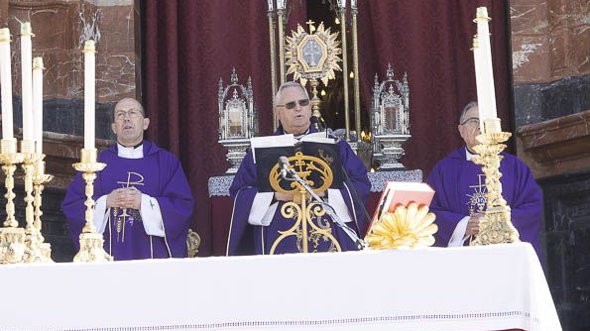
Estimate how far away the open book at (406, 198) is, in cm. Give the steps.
Edge pixels: (375, 210), (434, 192)
Actual size ≈ 24.9 cm
Apparent size = √((434 - 375)² + (210 - 192)²) = 62 px
Focal length ≈ 1710 px
Depth = focal length · actual size / apparent size = 1710 · 24.9 / 62 = 686.8 cm
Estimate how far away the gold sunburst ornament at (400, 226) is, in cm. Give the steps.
Edge pixels: (367, 231), (437, 229)
Actual size ≈ 27.3 cm
Apparent size = √((437 - 367)² + (231 - 229)²) = 70 px
Depth = focal length · actual size / apparent size = 1710 · 27.3 / 70 = 666.9 cm
